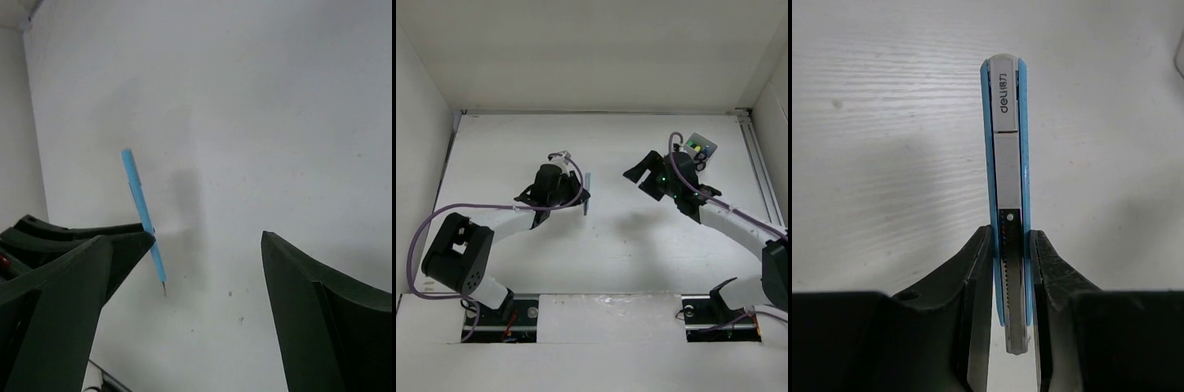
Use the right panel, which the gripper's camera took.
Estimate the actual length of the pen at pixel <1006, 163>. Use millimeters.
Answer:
It measures roughly 137 mm.
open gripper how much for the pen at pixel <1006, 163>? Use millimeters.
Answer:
About 17 mm, judging by the image.
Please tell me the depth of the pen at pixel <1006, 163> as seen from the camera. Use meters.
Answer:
I'd say 0.14 m.
